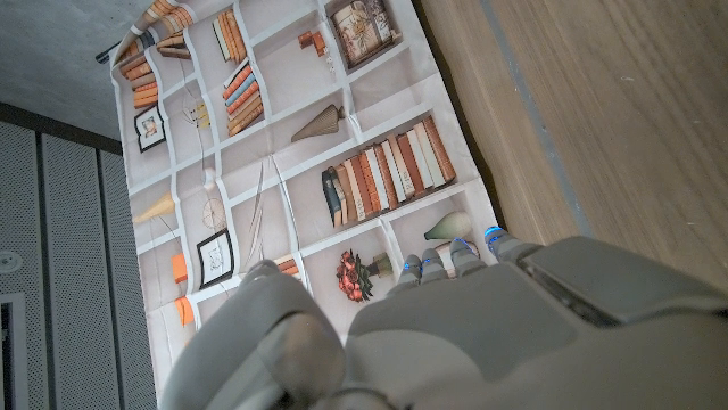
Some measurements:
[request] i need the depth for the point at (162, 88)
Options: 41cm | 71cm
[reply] 71cm
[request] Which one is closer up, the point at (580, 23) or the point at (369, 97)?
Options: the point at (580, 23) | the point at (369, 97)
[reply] the point at (580, 23)
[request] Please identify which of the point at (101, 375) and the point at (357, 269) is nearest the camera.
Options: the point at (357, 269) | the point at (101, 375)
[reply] the point at (357, 269)
